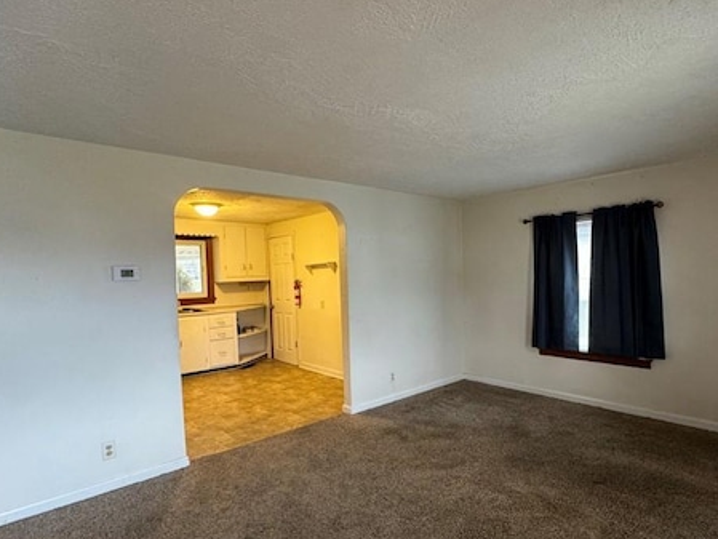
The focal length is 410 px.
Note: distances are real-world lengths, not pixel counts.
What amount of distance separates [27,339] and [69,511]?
1090 mm

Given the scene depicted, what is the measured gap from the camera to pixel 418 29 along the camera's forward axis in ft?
5.20

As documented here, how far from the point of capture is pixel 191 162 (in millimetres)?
3282

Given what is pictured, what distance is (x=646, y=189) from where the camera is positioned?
366cm

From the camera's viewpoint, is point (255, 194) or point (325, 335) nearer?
point (255, 194)

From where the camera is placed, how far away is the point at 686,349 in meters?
3.40

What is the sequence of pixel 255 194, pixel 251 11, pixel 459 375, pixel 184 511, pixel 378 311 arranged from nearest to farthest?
pixel 251 11 → pixel 184 511 → pixel 255 194 → pixel 378 311 → pixel 459 375

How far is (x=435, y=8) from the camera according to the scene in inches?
57.8

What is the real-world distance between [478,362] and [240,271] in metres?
4.01

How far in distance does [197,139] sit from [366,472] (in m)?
2.55

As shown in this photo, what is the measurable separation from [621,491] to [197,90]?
3.34 m

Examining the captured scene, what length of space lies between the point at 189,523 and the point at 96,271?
172cm

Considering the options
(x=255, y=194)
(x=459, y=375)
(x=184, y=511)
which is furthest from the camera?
(x=459, y=375)

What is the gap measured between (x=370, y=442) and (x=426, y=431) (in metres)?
0.54

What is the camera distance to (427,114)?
2397mm

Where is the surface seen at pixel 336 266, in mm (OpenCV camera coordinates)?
(-274, -20, 5670)

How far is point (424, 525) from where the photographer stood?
86.0 inches

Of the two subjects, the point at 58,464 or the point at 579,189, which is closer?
the point at 58,464

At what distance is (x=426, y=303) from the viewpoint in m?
4.90

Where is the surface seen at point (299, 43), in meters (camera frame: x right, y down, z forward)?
(-0.22, -0.88, 1.70)

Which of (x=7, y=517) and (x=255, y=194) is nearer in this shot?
(x=7, y=517)

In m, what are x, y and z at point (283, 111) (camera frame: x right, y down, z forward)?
(-0.40, -0.86, 2.35)

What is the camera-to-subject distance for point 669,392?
3490mm
